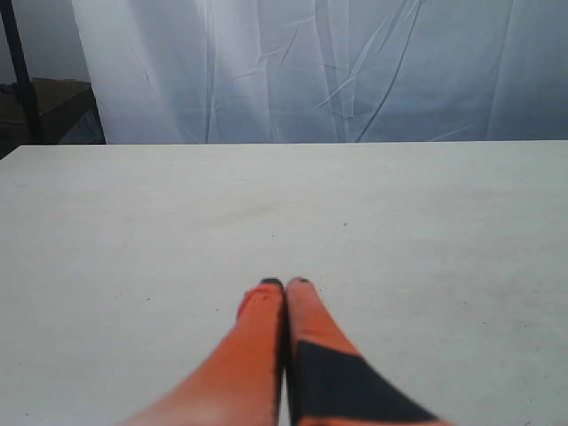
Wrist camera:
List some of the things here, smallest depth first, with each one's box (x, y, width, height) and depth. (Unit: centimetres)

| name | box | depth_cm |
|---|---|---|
| black metal pole | [0, 0, 45, 144] | 74.2 |
| translucent plastic sheet | [74, 0, 494, 143] | 76.0 |
| brown cardboard box | [0, 79, 105, 79] | 87.0 |

